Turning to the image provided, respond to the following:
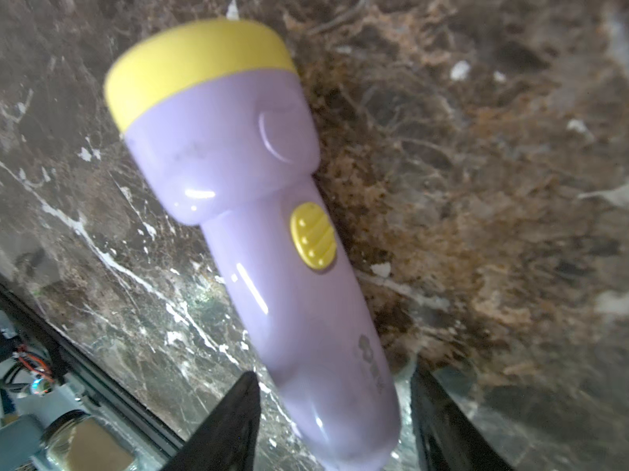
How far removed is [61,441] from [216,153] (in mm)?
419

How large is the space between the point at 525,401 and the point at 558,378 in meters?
0.01

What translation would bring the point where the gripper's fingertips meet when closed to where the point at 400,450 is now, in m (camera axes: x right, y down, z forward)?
(0.031, 0.040, 0.021)

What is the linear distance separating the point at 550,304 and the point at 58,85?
23.7cm

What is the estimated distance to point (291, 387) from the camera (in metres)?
0.07

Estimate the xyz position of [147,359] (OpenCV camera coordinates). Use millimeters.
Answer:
(-131, 91, 220)

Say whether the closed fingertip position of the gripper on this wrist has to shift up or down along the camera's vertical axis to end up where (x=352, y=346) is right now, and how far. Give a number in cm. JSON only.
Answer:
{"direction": "up", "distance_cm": 2.1}

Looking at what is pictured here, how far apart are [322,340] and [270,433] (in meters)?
0.13

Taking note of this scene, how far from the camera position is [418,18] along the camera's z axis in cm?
6.4

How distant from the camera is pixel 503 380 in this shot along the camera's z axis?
0.271 ft

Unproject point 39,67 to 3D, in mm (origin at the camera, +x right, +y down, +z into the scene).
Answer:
(-149, -85, 155)

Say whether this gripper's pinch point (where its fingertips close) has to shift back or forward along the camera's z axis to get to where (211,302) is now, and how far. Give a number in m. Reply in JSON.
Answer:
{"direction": "forward", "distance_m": 0.054}

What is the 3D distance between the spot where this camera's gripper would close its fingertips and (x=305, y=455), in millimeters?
93

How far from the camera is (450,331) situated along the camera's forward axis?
0.09 m

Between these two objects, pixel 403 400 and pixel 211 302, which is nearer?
pixel 403 400

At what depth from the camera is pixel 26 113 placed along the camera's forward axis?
0.18m

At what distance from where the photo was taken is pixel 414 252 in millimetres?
83

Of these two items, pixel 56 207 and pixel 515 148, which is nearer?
pixel 515 148

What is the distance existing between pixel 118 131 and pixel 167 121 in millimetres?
112

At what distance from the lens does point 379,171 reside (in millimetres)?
81

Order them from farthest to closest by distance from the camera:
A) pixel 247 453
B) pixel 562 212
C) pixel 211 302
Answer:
pixel 211 302 > pixel 247 453 > pixel 562 212

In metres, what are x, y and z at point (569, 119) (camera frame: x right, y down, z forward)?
(0.058, -0.025, 0.055)

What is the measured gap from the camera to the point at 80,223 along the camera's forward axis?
0.20 meters

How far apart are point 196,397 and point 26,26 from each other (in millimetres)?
226

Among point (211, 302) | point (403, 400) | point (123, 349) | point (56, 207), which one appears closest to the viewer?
point (403, 400)

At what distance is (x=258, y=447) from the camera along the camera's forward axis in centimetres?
18.0

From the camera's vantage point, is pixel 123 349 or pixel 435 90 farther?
pixel 123 349
